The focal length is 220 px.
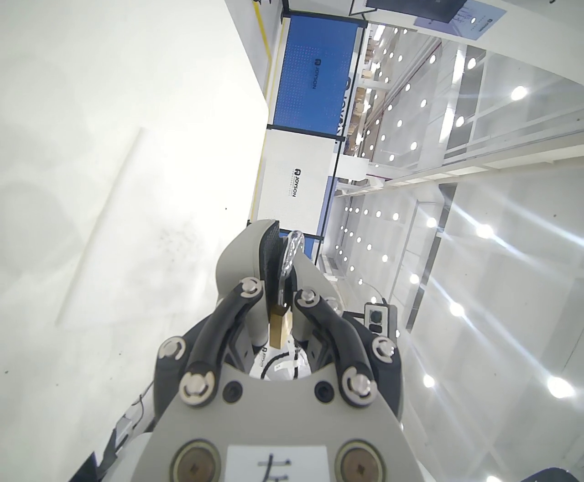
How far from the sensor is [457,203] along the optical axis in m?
5.332

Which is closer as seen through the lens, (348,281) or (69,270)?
(69,270)

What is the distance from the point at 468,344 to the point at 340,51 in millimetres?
6166

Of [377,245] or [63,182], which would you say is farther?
[377,245]

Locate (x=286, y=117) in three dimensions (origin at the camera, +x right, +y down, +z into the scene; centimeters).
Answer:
(2.7, -167.0, 289.6)

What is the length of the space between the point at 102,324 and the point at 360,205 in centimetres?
819.1

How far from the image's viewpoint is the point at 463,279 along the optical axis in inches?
197.56

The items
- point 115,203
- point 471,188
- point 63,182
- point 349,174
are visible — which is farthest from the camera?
point 349,174

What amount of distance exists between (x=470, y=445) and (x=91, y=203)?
7005 millimetres

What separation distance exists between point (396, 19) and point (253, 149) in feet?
10.687

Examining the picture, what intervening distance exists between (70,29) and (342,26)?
3.663 metres

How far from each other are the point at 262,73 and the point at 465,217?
5.523 m

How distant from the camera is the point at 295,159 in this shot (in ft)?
9.879

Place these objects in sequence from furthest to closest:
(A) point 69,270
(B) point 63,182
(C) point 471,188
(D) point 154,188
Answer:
(C) point 471,188
(D) point 154,188
(A) point 69,270
(B) point 63,182

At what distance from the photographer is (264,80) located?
2621 millimetres

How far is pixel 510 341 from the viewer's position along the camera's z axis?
3870mm

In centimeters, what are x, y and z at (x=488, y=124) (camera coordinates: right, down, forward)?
(413.4, -236.3, 410.4)

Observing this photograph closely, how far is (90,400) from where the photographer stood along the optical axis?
223 millimetres

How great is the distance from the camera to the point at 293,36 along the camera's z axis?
265.7 cm

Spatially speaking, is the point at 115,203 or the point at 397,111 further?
the point at 397,111

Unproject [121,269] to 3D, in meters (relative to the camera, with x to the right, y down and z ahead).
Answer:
(-0.178, 0.030, 0.233)

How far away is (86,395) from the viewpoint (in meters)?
0.216

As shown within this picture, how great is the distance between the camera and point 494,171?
4.473m
